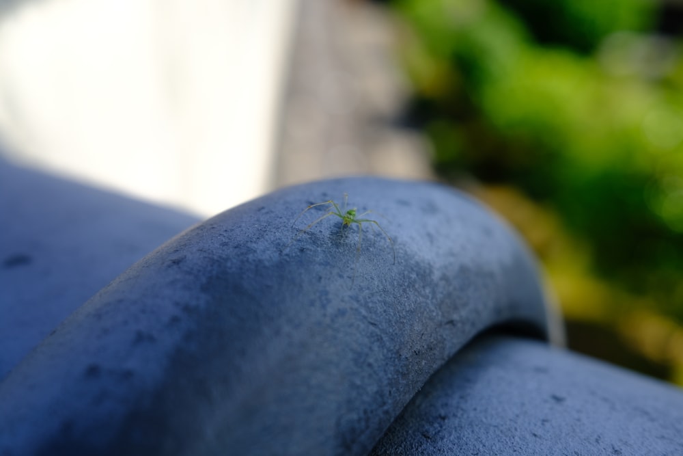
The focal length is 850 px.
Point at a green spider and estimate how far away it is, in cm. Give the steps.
Position in the image: (345, 222)
Opposite edges: (303, 210), (392, 241)
Size in pixels = √((392 - 303)² + (241 - 210)²) = 94 px
Physical size ≈ 1.3 cm
Distance from the camera = focal length × physical size / size in pixels = 850 × 1.3 / 94 = 11.8 cm
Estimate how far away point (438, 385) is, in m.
0.121
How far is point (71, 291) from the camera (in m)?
0.130
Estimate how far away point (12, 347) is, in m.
0.120
